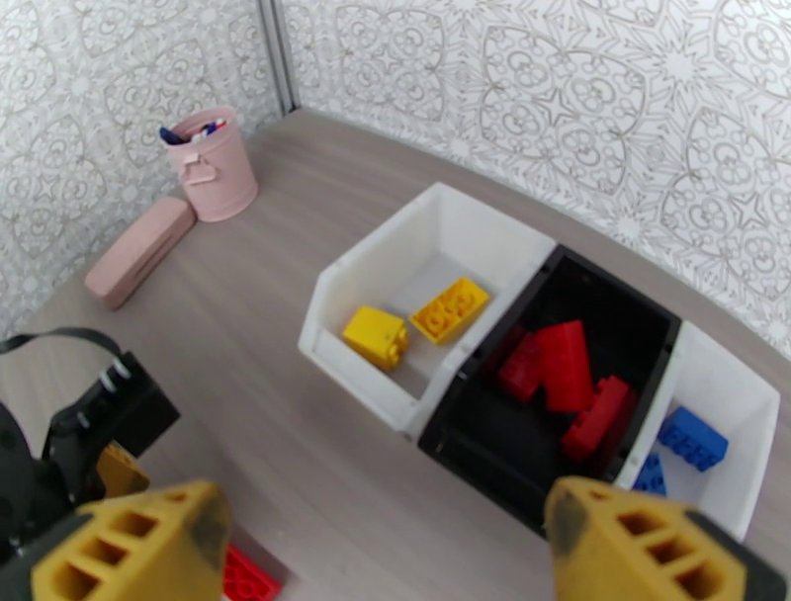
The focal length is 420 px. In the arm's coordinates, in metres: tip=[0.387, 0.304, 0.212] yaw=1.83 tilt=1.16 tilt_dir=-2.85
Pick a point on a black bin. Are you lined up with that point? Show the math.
Black bin: at (613, 311)
Going straight down, the gripper lands at: (419, 557)
Error right in the image ≈ 0.162 m
Error up in the image ≈ 0.158 m
Image right, in the arm's axes = (cos(yaw), sin(yaw)) = (cos(1.83), sin(1.83)) = (-0.256, 0.967)
Image up, in the arm's axes = (-sin(yaw), cos(yaw)) = (-0.967, -0.256)
Move = error right * image right + error up * image up = 0.162 * (-0.256, 0.967) + 0.158 * (-0.967, -0.256) = (-0.194, 0.116) m
Goal = tip + move = (0.387, 0.304) + (-0.194, 0.116) = (0.193, 0.420) m
Distance to move = sqrt((-0.194)^2 + 0.116^2) = 0.226 m
Lined up (within 0.02 m)? 0.226 >= 0.02, so no
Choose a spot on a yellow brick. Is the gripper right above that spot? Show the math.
Yellow brick: at (457, 307)
Going straight down, the gripper lands at: (419, 557)
Error right in the image ≈ 0.041 m
Error up in the image ≈ 0.196 m
Image right, in the arm's axes = (cos(yaw), sin(yaw)) = (cos(1.83), sin(1.83)) = (-0.256, 0.967)
Image up, in the arm's axes = (-sin(yaw), cos(yaw)) = (-0.967, -0.256)
Move = error right * image right + error up * image up = 0.041 * (-0.256, 0.967) + 0.196 * (-0.967, -0.256) = (-0.200, -0.011) m
Goal = tip + move = (0.387, 0.304) + (-0.200, -0.011) = (0.187, 0.293) m
Distance to move = sqrt((-0.200)^2 + (-0.011)^2) = 0.200 m
Lined up (within 0.02 m)? 0.200 >= 0.02, so no
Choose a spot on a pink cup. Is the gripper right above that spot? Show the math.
Pink cup: at (213, 165)
Going straight down, the gripper lands at: (419, 557)
Error right in the image ≈ -0.208 m
Error up in the image ≈ 0.363 m
Image right, in the arm's axes = (cos(yaw), sin(yaw)) = (cos(1.83), sin(1.83)) = (-0.256, 0.967)
Image up, in the arm's axes = (-sin(yaw), cos(yaw)) = (-0.967, -0.256)
Move = error right * image right + error up * image up = -0.208 * (-0.256, 0.967) + 0.363 * (-0.967, -0.256) = (-0.298, -0.294) m
Goal = tip + move = (0.387, 0.304) + (-0.298, -0.294) = (0.089, 0.010) m
Distance to move = sqrt((-0.298)^2 + (-0.294)^2) = 0.419 m
Lined up (within 0.02 m)? 0.419 >= 0.02, so no
